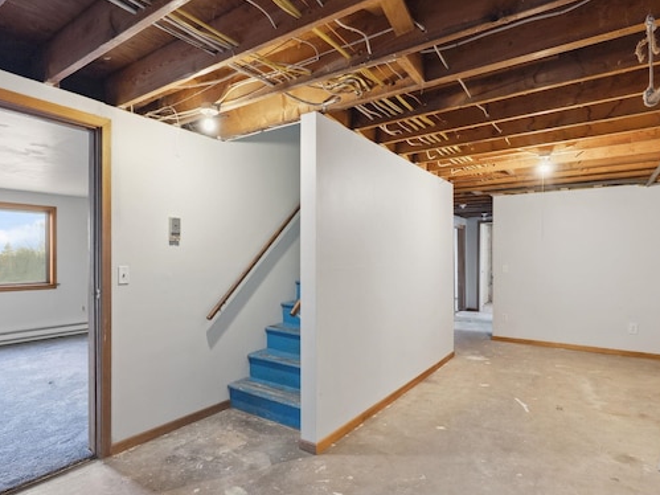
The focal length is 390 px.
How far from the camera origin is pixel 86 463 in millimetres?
2258

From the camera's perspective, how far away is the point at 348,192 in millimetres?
2841

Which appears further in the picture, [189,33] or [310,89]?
[310,89]

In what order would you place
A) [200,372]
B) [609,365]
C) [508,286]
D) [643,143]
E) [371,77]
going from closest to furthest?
[371,77]
[200,372]
[643,143]
[609,365]
[508,286]

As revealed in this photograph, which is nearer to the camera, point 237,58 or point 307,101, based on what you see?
point 237,58

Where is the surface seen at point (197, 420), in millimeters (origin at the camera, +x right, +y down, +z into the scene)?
(-1016, 1322, 2913)

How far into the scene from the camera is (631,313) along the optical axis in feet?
17.1

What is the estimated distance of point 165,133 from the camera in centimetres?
275

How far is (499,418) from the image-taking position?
3080 millimetres

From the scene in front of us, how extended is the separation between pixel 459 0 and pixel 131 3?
4.53 feet

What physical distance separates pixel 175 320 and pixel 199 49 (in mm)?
1788

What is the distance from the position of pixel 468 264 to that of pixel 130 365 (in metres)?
8.10

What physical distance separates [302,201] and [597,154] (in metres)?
3.32

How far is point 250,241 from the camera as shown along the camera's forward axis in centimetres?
345

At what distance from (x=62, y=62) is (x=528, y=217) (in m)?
5.79

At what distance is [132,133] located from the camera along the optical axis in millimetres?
2548

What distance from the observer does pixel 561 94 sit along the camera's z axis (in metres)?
2.79

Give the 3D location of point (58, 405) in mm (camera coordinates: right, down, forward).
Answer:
(-2303, 1342, 3178)

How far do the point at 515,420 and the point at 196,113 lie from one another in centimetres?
327

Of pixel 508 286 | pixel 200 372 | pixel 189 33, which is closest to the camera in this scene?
pixel 189 33

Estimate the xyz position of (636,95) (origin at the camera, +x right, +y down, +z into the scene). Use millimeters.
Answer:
(1960, -967, 2641)

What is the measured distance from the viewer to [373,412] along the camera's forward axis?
3.10 meters

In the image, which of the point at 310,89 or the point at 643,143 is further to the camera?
the point at 643,143
